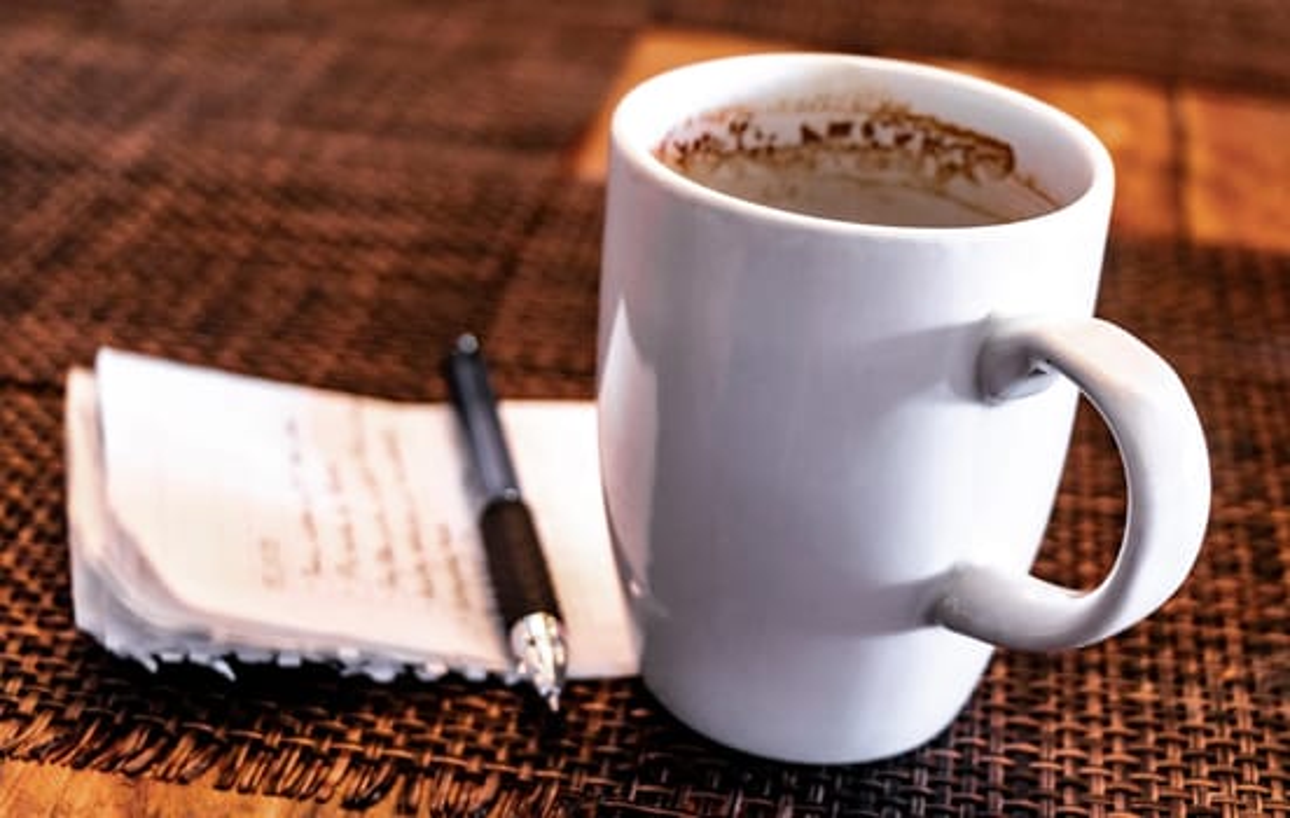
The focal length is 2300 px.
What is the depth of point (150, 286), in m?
0.55
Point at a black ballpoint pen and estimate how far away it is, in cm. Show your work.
Pixel: (510, 531)
Edges: (459, 340), (557, 709)
Apparent size = √((557 − 459)² + (709 − 340)²) = 382 px
Actual size ≈ 7.3 cm
Distance from the camera = focal length × actual size ÷ apparent size = 2300 × 7.3 ÷ 382 = 44.0 cm
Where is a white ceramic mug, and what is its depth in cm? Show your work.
Pixel: (865, 405)
Edges: (830, 54), (886, 749)
Apparent size = √((886 − 830)² + (749 − 54)²) = 697 px
Actual size ≈ 11.5 cm
Distance from the camera = focal length × actual size ÷ apparent size = 2300 × 11.5 ÷ 697 = 37.9 cm
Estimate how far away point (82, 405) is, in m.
0.48
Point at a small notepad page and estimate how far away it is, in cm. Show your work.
Pixel: (318, 524)
Edges: (71, 491), (613, 566)
Apparent size = √((613 − 71)² + (566 − 491)²) = 547 px
Actual size ≈ 10.6 cm
Distance from the camera = focal length × actual size ÷ apparent size = 2300 × 10.6 ÷ 547 = 44.6 cm
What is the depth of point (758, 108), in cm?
42.8
